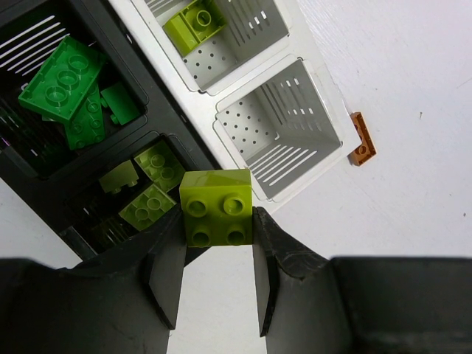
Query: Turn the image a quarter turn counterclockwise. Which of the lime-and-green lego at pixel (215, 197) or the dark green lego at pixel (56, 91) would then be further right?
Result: the lime-and-green lego
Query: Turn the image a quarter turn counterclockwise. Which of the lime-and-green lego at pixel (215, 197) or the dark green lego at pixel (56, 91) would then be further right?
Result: the lime-and-green lego
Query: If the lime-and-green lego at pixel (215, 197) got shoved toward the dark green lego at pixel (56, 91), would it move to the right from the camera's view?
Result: no
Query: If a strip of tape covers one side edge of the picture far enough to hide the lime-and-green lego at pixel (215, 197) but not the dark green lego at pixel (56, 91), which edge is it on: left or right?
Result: right
